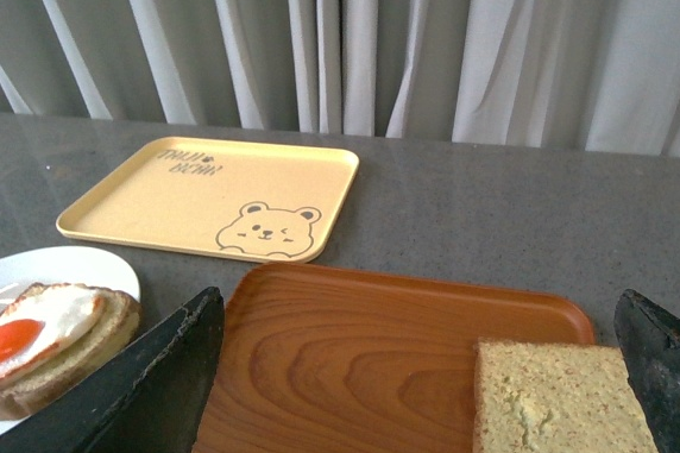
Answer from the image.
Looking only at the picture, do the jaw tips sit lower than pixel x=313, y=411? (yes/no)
No.

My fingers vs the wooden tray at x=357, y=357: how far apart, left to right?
27 millimeters left or so.

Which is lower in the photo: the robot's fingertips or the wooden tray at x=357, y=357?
The wooden tray at x=357, y=357 is lower in the photo.

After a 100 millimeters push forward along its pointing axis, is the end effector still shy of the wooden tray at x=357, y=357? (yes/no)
Yes.

